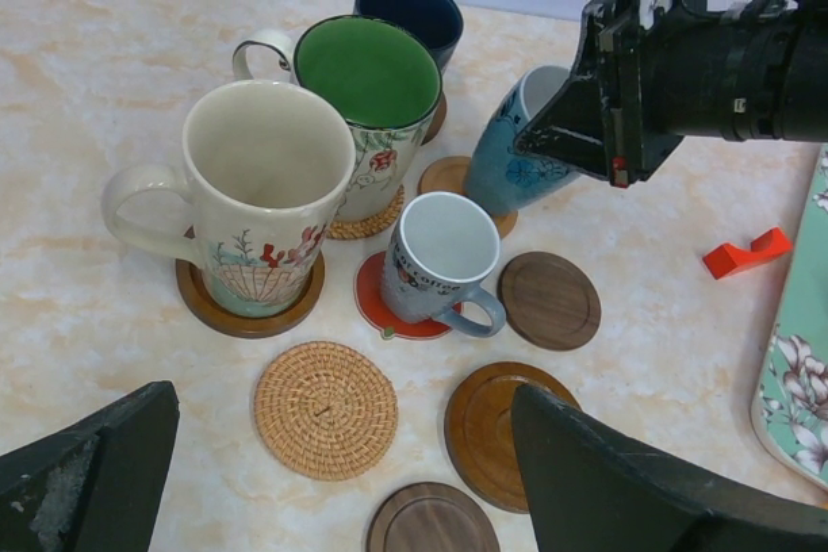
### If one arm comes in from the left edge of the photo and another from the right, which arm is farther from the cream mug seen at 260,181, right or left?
right

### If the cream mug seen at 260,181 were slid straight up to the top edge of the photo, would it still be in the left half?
yes

